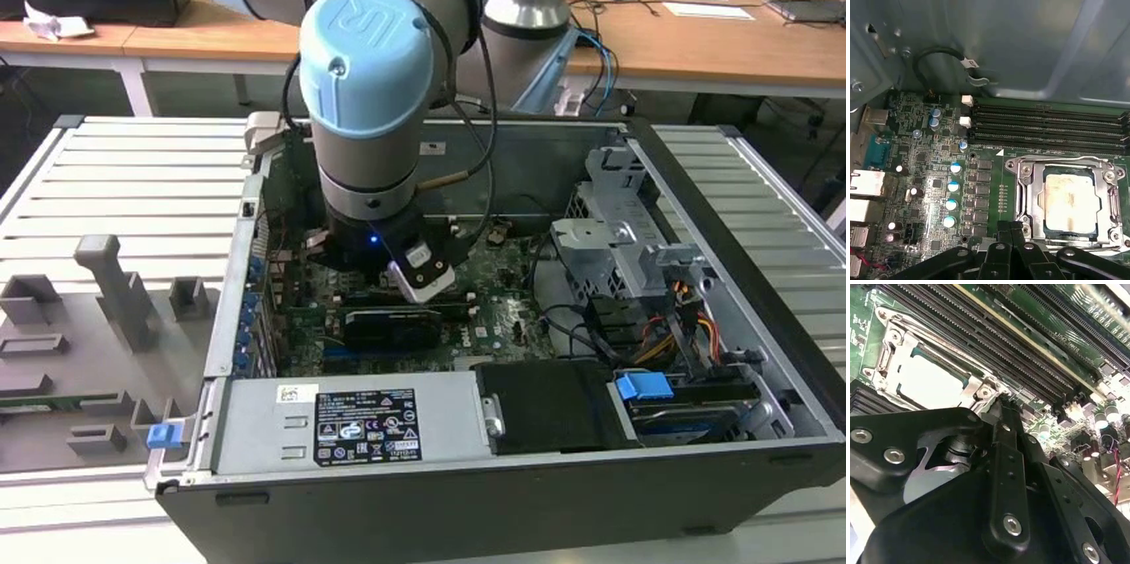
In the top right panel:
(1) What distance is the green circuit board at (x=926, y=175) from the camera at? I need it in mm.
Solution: 189 mm
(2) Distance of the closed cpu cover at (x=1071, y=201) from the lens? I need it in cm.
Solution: 17.8 cm
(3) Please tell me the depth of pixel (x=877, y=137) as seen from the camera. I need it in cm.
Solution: 19.4 cm
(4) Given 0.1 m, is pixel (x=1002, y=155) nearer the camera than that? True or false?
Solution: False
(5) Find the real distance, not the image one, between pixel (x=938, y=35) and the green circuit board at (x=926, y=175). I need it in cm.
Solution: 10.6 cm
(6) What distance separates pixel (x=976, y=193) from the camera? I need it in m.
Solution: 0.180 m
